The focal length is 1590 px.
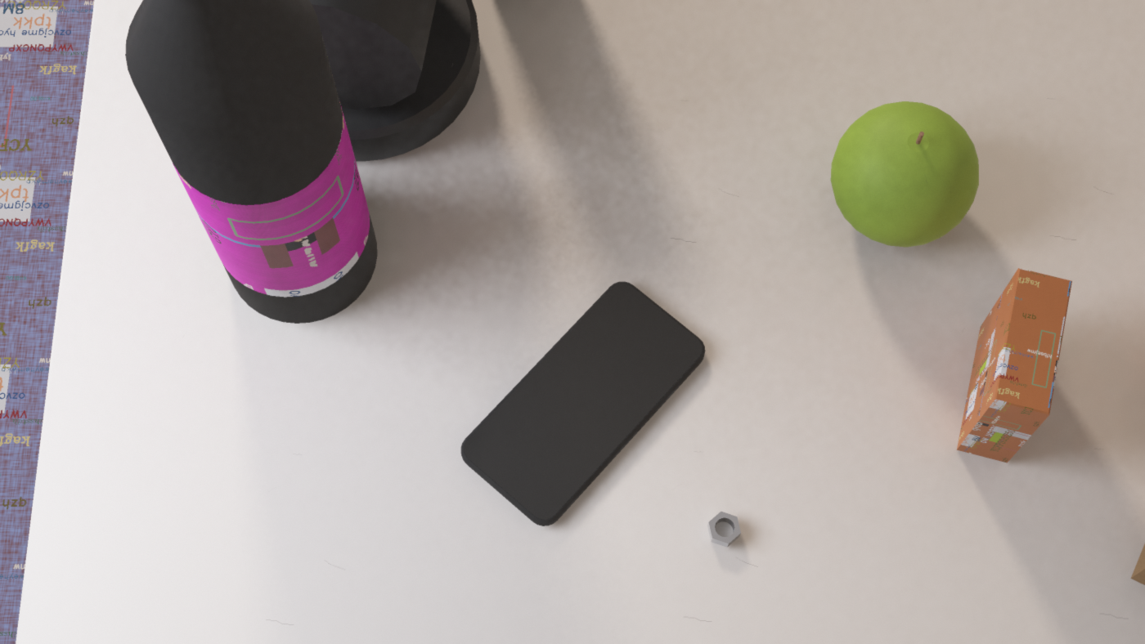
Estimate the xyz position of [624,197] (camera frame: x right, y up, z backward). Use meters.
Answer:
(0.031, 0.074, -0.951)

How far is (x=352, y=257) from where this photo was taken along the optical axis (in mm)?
882

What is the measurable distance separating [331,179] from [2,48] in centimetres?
128.7

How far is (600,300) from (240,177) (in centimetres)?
24.7

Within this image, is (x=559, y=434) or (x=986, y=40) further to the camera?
(x=986, y=40)

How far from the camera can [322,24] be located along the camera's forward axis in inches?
32.97

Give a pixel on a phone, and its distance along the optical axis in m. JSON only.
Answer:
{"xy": [582, 403], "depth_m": 0.893}

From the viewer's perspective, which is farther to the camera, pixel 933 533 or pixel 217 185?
pixel 933 533

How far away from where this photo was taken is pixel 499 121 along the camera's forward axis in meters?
0.970

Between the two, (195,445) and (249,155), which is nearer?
(249,155)

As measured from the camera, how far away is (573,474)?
2.881 feet

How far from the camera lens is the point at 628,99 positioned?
976 millimetres

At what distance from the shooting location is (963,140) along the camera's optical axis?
888mm

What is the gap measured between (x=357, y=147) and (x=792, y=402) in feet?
0.964

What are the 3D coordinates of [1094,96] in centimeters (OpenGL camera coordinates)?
(32.0, 13.8, -97.7)

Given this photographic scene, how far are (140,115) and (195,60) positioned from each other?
1.004ft

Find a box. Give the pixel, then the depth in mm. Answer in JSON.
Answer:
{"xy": [1015, 365], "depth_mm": 820}

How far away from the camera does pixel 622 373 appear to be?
900mm

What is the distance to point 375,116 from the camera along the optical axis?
0.931 m
